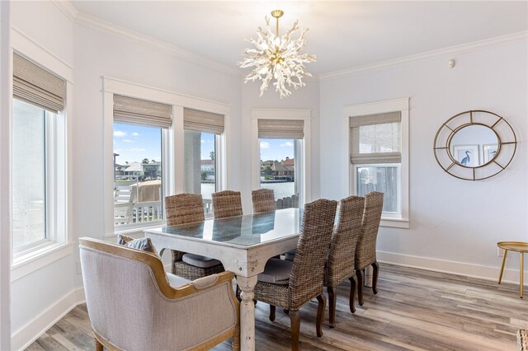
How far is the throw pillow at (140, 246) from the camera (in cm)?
173.2
